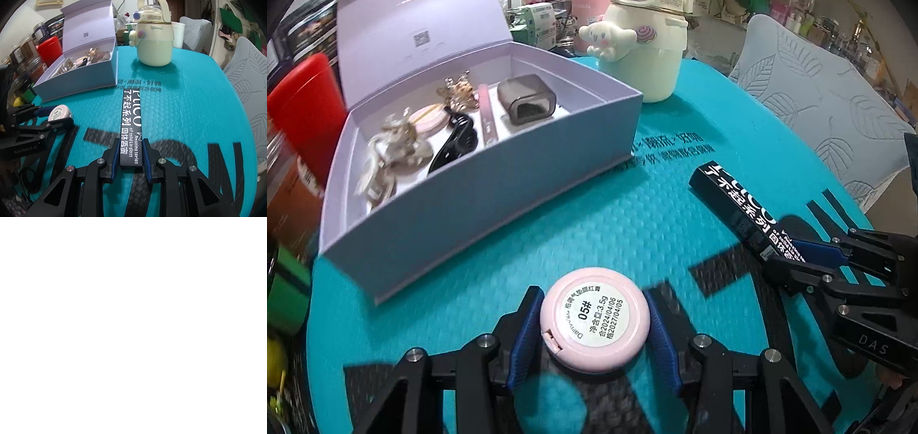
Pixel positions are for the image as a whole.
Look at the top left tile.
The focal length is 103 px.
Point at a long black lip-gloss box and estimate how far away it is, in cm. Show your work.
Pixel: (132, 123)
Opposite edges: (121, 127), (141, 127)
Apparent span = 141 - 121 = 20 px
Actual span ~ 2.4 cm
Depth = focal length * actual span / apparent span = 103 * 2.4 / 20 = 12.4 cm
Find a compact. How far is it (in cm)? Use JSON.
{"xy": [60, 113], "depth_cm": 14.4}
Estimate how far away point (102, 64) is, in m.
0.164
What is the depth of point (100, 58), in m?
0.227
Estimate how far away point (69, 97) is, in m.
0.200
